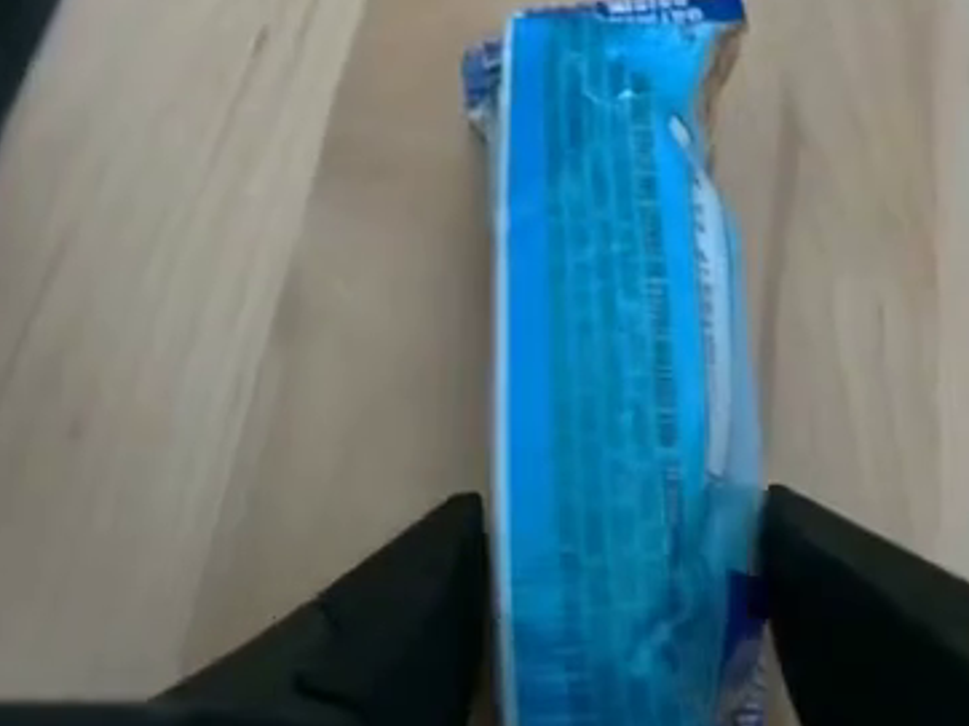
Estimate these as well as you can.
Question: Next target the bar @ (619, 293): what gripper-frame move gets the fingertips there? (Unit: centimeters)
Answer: 0.2 cm left, 3.3 cm up, 1.2 cm back

